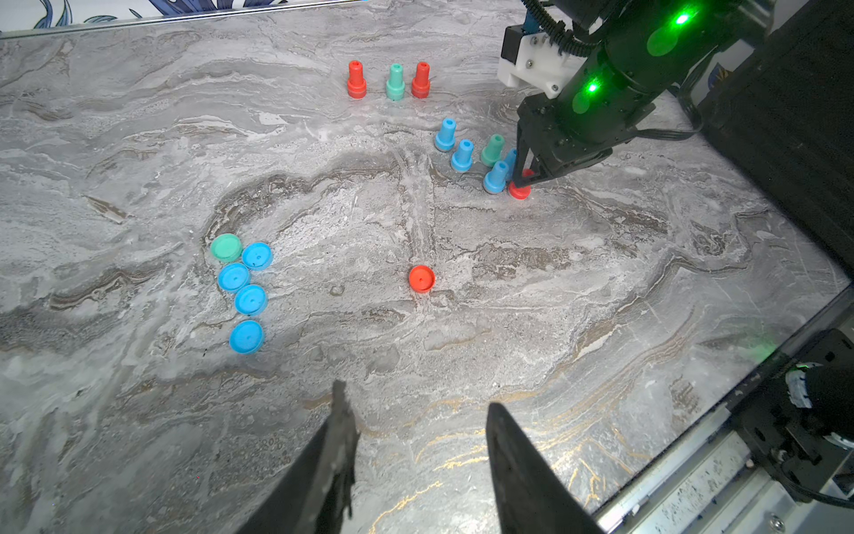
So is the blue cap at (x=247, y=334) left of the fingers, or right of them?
Left
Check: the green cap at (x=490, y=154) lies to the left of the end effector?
No
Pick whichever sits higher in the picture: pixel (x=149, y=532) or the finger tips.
The finger tips
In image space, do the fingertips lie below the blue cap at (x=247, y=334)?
Yes
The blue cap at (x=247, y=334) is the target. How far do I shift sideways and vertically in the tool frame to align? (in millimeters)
Left: 150 millimeters, down: 89 millimeters
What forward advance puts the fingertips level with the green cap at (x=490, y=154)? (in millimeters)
Approx. 321 millimeters
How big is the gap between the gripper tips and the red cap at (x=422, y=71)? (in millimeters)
Approx. 418 millimeters
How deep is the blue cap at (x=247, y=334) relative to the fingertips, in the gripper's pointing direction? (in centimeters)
Approx. 13.8 centimeters
